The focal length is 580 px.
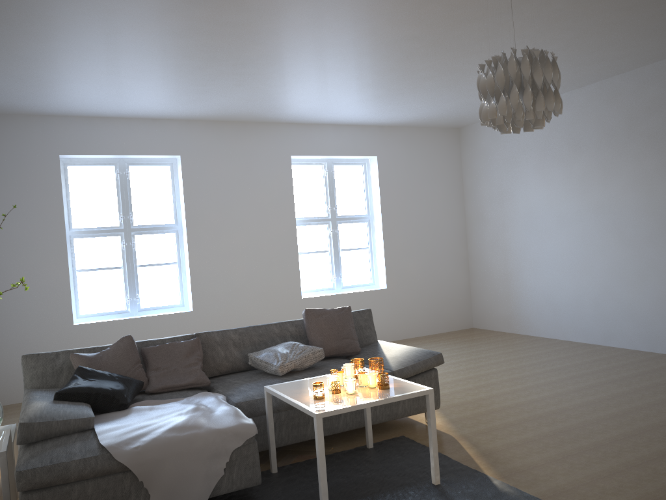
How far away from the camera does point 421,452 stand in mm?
3460

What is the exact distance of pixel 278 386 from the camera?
3.30 m

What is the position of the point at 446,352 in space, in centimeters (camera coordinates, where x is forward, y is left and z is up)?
(648, -128, -105)

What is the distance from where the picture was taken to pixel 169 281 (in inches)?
255

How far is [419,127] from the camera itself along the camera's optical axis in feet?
25.4

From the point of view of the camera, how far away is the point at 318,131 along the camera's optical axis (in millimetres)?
7064

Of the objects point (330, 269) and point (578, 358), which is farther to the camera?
point (330, 269)

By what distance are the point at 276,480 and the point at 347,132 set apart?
4952 millimetres

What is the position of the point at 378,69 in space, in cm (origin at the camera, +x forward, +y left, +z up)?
(504, -40, 165)

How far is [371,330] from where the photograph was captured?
185 inches

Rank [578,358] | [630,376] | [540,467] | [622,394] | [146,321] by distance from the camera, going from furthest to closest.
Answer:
[146,321] > [578,358] > [630,376] > [622,394] > [540,467]

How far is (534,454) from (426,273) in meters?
4.54

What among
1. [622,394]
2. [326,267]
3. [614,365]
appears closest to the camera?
[622,394]

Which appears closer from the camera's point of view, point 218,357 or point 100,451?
point 100,451

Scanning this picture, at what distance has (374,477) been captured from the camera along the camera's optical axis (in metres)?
3.14

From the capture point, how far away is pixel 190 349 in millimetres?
3929

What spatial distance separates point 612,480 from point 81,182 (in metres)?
5.51

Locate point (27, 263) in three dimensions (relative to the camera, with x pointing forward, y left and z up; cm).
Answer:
(563, 298, -5)

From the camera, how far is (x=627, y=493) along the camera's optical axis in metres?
2.74

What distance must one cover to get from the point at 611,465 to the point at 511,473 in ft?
1.76

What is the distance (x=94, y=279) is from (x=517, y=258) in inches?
196

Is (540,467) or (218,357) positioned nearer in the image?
(540,467)

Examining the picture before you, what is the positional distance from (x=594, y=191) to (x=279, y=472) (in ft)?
15.2
